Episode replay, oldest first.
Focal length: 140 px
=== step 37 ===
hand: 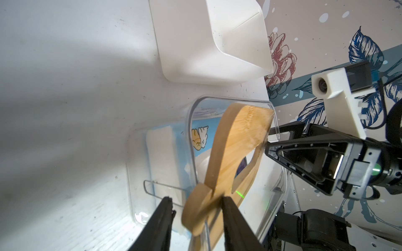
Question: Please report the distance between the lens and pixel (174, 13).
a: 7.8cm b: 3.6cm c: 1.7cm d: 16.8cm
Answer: d: 16.8cm

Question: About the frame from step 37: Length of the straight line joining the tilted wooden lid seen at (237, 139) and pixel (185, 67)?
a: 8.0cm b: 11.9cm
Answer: b: 11.9cm

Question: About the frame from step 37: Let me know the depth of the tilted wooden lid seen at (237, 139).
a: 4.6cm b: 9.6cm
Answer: b: 9.6cm

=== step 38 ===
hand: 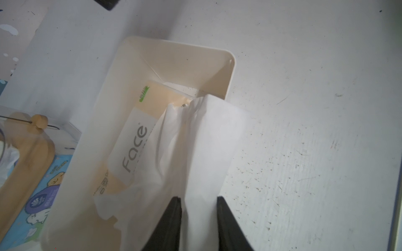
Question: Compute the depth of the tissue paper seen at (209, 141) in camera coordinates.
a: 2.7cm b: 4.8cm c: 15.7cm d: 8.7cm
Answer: d: 8.7cm

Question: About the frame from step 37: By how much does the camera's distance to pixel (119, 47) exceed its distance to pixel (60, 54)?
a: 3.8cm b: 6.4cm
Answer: a: 3.8cm

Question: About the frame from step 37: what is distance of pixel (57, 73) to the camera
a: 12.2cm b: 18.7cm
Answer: a: 12.2cm

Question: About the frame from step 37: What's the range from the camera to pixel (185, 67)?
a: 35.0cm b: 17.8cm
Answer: b: 17.8cm

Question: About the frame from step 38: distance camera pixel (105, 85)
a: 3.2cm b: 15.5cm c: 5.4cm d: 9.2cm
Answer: b: 15.5cm

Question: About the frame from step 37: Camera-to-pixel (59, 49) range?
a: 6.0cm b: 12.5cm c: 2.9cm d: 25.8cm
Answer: b: 12.5cm

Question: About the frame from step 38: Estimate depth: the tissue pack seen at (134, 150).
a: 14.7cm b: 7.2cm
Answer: a: 14.7cm

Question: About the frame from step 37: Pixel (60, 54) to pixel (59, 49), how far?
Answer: 0.5cm

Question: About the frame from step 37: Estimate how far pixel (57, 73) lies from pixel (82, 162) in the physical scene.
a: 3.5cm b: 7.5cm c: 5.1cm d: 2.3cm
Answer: b: 7.5cm

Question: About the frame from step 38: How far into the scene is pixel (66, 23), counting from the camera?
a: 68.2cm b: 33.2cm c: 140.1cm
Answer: b: 33.2cm

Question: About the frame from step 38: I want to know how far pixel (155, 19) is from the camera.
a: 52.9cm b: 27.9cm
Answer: b: 27.9cm

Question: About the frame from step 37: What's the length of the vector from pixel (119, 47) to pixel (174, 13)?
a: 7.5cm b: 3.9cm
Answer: a: 7.5cm

